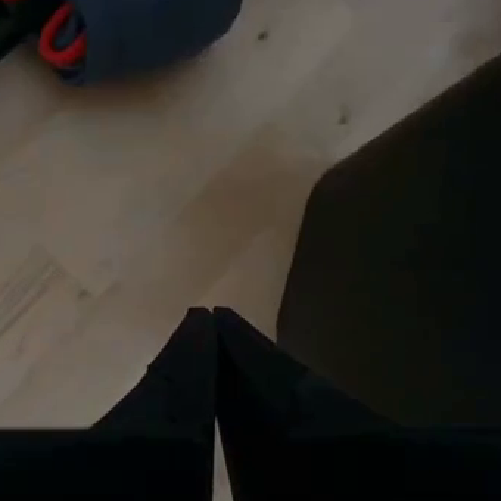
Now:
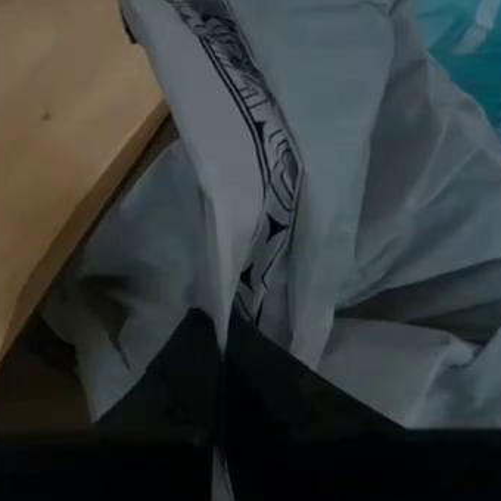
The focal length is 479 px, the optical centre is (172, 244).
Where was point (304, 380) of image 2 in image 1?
on the gripper
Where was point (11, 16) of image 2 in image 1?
out of view
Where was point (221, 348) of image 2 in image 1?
on the gripper
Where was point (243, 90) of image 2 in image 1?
out of view
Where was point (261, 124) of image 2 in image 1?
out of view
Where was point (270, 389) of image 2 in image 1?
on the gripper
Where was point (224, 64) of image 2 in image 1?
out of view
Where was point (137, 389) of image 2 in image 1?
on the gripper
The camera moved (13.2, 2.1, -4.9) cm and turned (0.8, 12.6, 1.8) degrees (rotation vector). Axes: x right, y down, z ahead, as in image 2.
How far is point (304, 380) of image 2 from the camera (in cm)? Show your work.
Same point in image 1: it moves with the camera, so can't triangulate
Estimated depth: about 7.0 cm
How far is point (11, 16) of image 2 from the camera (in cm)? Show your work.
Same point in image 1: out of view, so can't triangulate
Estimated depth: about 35.3 cm
